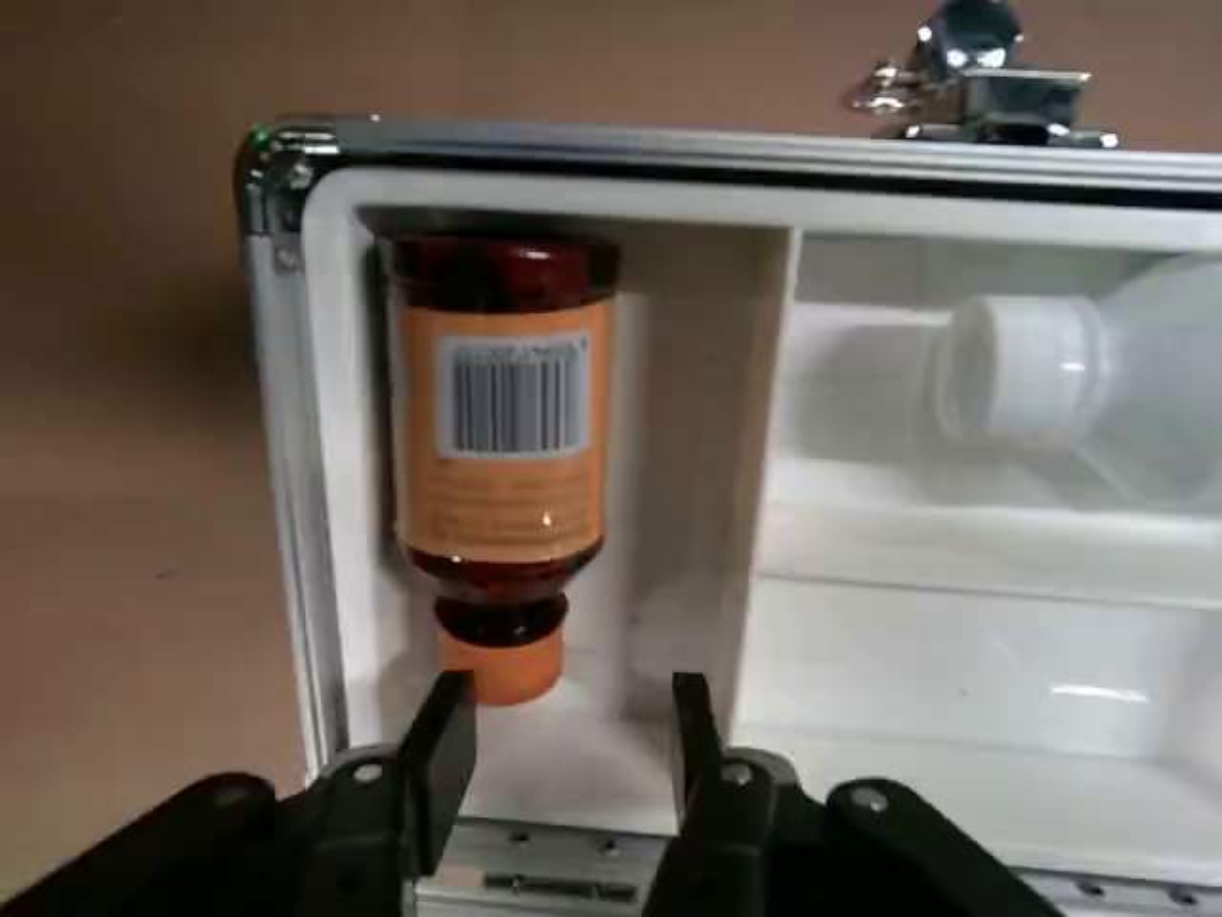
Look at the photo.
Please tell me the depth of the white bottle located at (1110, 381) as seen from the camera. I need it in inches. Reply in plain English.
The white bottle located at (1110, 381) sits 5.0 inches from the camera.
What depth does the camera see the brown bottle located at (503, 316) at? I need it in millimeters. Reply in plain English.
The depth of the brown bottle located at (503, 316) is 126 millimeters.
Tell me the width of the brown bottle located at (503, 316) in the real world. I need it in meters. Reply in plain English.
To fit around the brown bottle located at (503, 316), the fingers should spread 0.040 meters.
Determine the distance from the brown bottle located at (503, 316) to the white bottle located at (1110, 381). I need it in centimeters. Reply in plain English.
From the brown bottle located at (503, 316) to the white bottle located at (1110, 381) it is 10.6 centimeters.
